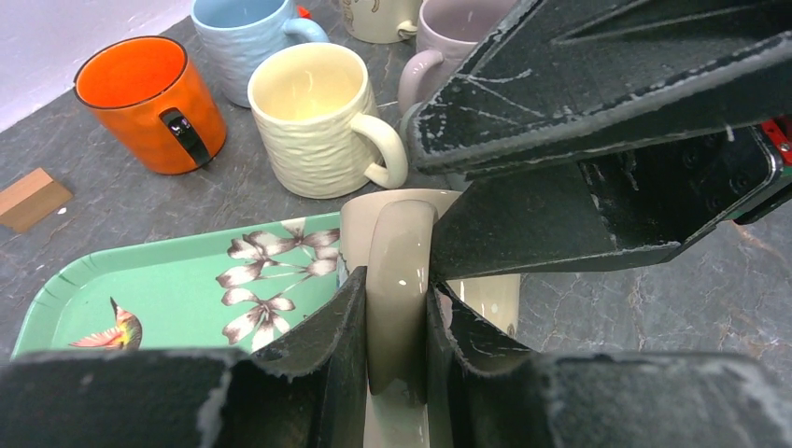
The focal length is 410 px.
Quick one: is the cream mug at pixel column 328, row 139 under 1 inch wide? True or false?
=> false
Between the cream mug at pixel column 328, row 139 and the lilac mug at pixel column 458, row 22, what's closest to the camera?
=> the cream mug
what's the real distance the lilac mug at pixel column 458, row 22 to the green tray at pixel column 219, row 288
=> 12.2 inches
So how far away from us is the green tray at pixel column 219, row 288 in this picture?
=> 11.8 inches
